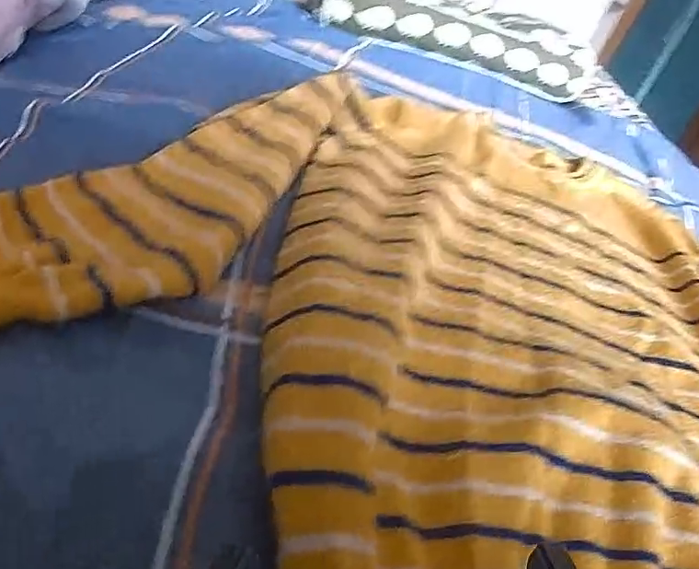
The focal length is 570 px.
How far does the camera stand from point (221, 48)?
472 mm

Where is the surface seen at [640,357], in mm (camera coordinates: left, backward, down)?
(-188, -328, 41)

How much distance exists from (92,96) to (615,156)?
1.833 ft

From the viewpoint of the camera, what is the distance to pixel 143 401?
0.675 ft

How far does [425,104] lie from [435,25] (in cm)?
24.3

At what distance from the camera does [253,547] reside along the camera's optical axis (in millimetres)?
178

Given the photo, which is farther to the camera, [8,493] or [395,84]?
[395,84]

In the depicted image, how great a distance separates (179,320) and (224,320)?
2.1cm

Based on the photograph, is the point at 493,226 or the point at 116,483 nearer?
the point at 116,483

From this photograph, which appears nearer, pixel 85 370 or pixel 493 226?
pixel 85 370

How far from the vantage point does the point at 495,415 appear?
0.25m

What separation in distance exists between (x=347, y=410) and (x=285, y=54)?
409 millimetres

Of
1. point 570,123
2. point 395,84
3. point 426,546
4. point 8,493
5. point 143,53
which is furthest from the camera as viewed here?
point 570,123

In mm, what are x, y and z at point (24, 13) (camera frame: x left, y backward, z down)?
(284, -395, -253)

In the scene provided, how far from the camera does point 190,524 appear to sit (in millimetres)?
176

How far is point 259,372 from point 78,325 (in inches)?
3.22

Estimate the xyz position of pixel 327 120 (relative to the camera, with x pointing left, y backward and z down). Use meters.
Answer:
(0.017, -0.394, -0.119)

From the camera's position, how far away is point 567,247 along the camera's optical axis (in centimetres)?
39.2

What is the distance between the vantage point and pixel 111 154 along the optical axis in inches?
12.39

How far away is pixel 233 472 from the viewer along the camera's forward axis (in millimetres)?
197

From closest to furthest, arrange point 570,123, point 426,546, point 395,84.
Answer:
point 426,546
point 395,84
point 570,123

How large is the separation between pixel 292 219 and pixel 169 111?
13.7cm

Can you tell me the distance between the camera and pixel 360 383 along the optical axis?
210mm
